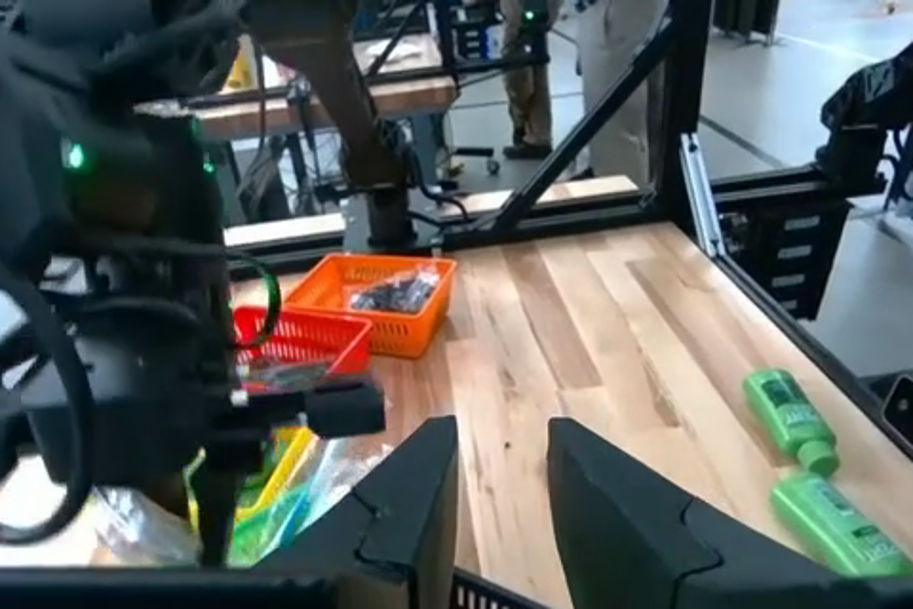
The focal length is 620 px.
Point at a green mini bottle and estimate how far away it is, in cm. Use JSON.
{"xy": [799, 431], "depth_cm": 44.8}
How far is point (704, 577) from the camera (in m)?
0.056
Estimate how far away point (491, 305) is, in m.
0.693
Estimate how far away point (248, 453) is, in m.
0.272
